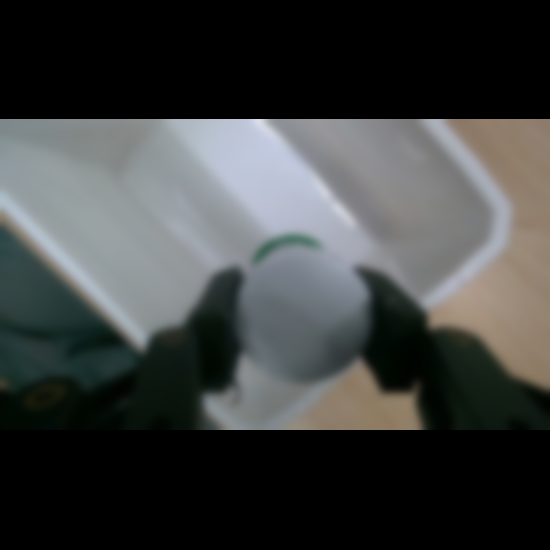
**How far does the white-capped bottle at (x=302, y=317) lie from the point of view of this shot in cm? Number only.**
8.3

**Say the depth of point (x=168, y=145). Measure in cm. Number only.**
25.3

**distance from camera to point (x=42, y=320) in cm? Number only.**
43.8

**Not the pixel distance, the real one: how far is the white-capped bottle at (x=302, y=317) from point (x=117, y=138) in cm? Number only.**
24.6

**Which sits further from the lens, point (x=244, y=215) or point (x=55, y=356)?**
point (x=55, y=356)

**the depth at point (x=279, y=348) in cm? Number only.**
8.5

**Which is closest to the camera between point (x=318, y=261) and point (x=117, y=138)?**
point (x=318, y=261)

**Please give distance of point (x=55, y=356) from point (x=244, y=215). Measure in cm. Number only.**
39.7

